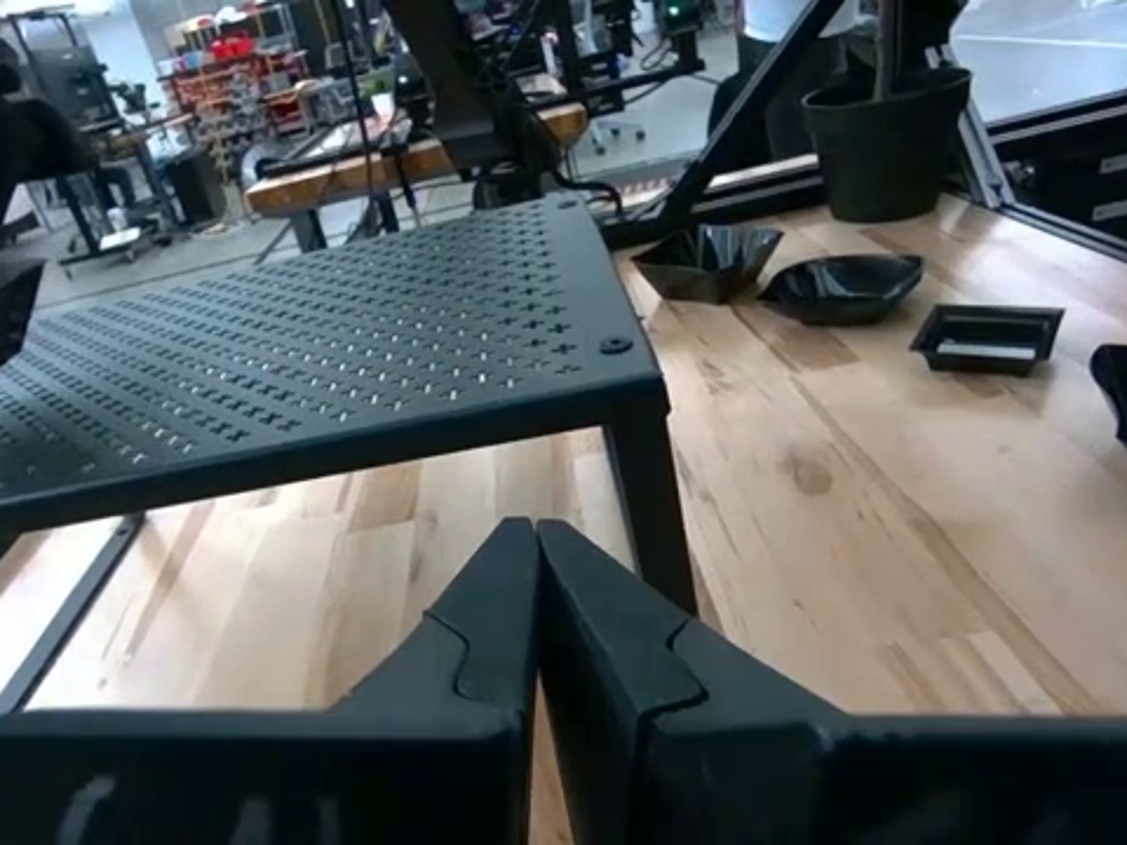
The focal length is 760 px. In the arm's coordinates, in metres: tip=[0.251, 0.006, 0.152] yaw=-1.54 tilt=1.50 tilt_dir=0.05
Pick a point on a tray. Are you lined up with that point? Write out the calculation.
Tray: pixel (306, 353)
Going straight down, the gripper lands: below the picture
Gap right in the picture ≈ -0.073 m
Gap up in the picture ≈ 0.160 m
Picture right, in the arm's axes = (cos(yaw), sin(yaw)) = (cos(-1.54), sin(-1.54)) = (0.031, -1.000)
Picture up, in the arm's axes = (-sin(yaw), cos(yaw)) = (1.000, 0.031)
Move = gap right × picture right + gap up × picture up = -0.073 × (0.031, -1.000) + 0.160 × (1.000, 0.031) = (0.158, 0.078) m
Target = tip + move = (0.251, 0.006) + (0.158, 0.078) = (0.409, 0.084) m
Distance to move = √(0.158² + 0.078²) = 0.176 m
Lined up (within 0.02 m)? 0.176 ≥ 0.02, so no
